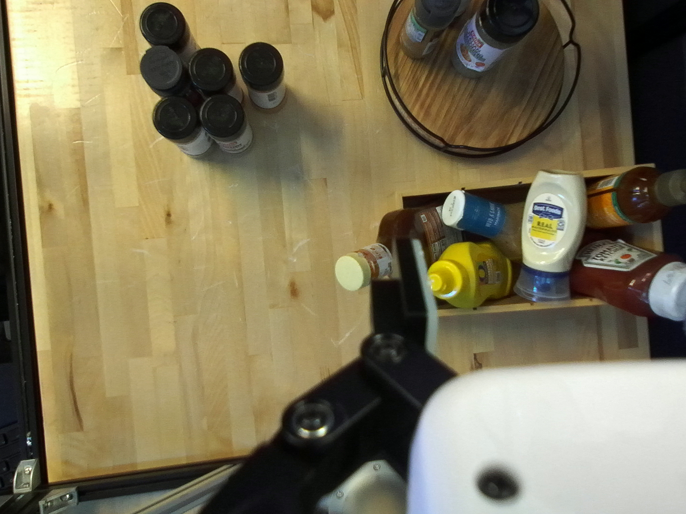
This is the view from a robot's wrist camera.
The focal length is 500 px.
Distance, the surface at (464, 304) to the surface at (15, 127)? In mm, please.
Roughly 555 mm.

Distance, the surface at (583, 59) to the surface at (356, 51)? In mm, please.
Roughly 300 mm.

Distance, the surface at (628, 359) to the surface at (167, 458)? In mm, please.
Roughly 600 mm.

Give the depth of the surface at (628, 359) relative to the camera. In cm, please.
Close to 65.4 cm.

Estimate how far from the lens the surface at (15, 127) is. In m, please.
Maybe 0.593 m.

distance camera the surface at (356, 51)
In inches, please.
It's 24.5 in away.

